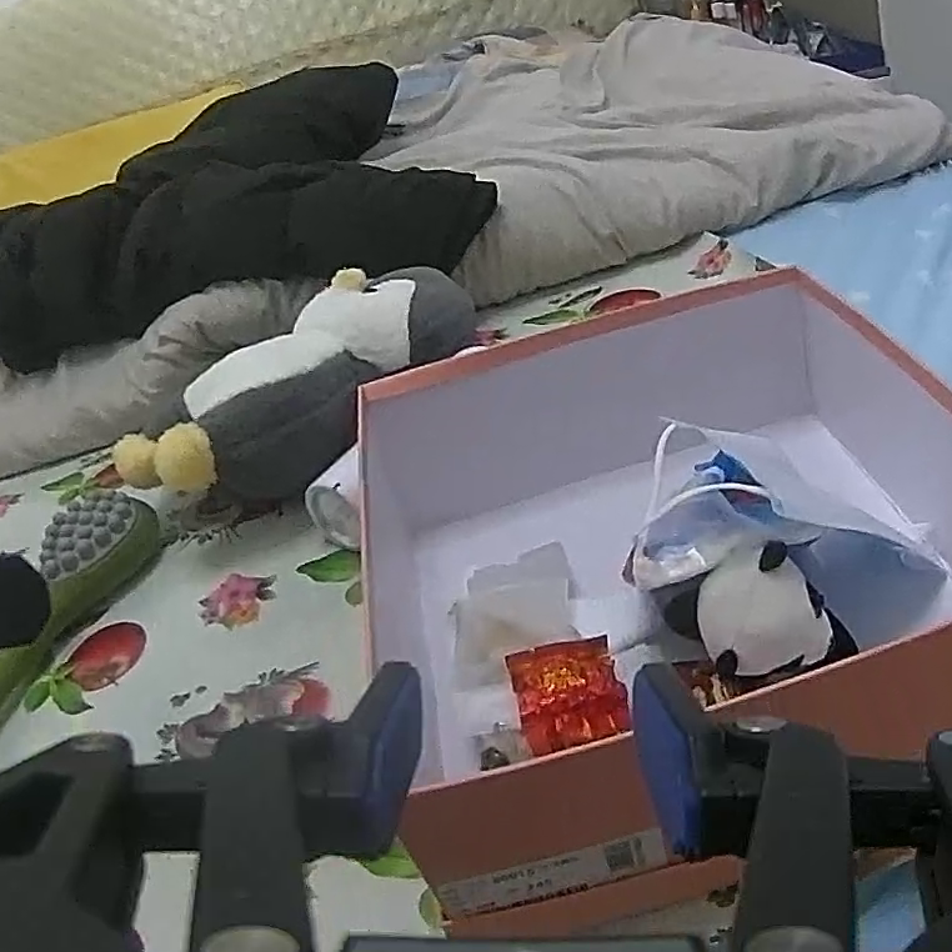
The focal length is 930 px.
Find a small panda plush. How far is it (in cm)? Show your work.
Position in the image: (756, 612)
Endpoints: (712, 659), (811, 586)
Apparent span = sqrt((811 - 712)^2 + (659 - 586)^2) = 123 px
Actual span ≈ 5.5 cm
Distance = focal length * actual span / apparent span = 930 * 5.5 / 123 = 41.6 cm
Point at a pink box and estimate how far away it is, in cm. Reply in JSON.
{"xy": [492, 454], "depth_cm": 62.7}
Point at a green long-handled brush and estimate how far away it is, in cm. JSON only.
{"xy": [104, 539], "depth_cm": 65.8}
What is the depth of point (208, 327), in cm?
85.8
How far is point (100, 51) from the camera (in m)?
1.812
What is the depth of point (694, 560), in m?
0.410
